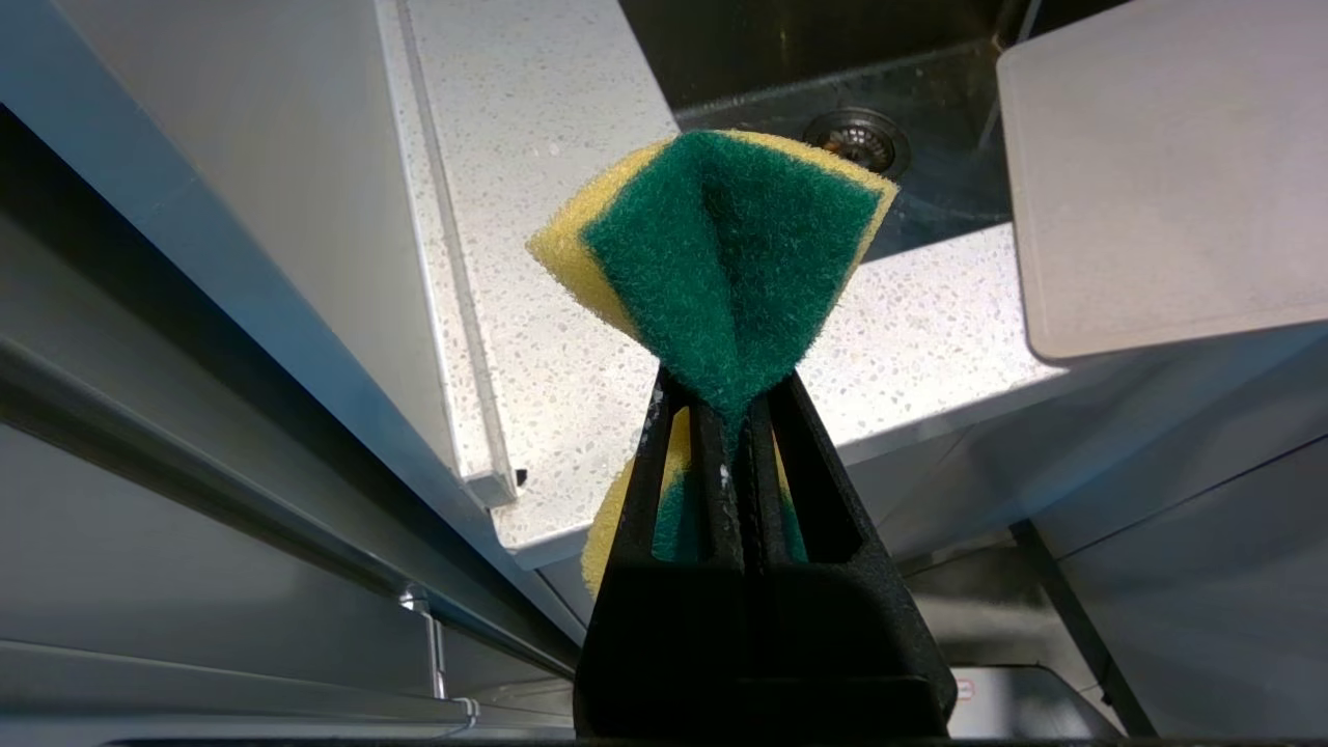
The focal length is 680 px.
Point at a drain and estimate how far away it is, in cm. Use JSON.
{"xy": [855, 133], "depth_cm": 75.7}
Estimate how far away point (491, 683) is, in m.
0.422
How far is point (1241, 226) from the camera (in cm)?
32.4
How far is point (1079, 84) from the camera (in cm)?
40.3
